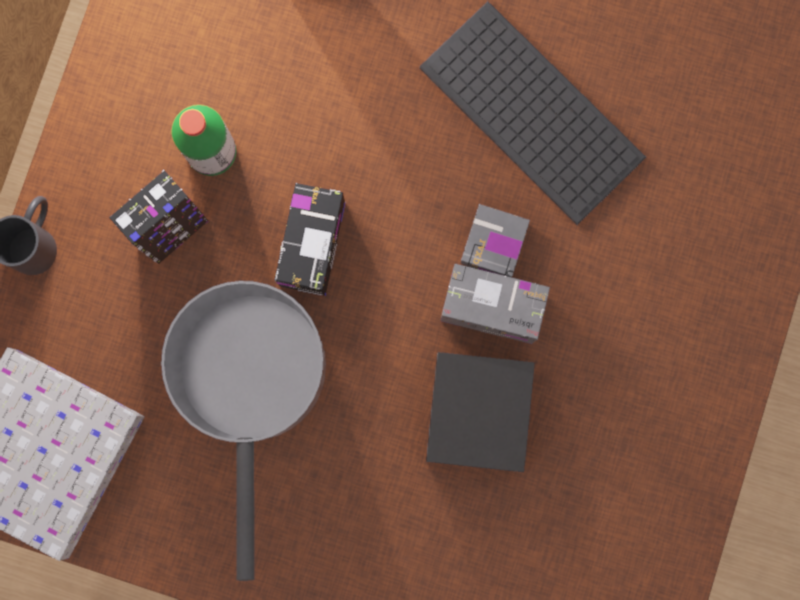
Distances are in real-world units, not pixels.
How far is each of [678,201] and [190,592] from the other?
0.826 m

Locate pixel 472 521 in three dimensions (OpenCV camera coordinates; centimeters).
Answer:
(9.5, 28.9, 177.0)

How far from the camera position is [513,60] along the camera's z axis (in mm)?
1823

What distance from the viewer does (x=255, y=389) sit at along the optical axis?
1786 mm

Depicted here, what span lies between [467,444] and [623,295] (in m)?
0.294

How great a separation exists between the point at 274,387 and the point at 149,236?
0.271 m

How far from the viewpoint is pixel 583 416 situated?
1785mm

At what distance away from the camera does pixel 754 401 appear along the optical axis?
1.786 m

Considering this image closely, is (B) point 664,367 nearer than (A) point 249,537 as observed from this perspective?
No

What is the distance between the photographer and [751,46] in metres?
1.839

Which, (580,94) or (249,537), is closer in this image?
(249,537)

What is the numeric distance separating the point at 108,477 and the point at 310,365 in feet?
0.979

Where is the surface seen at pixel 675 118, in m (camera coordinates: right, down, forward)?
(0.372, -0.245, 1.828)

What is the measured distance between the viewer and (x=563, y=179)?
1.804 metres

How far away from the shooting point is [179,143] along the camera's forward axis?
1.699 meters

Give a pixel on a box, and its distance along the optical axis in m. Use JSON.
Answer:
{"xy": [55, 452], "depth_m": 1.731}

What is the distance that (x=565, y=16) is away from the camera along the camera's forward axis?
1.844 meters
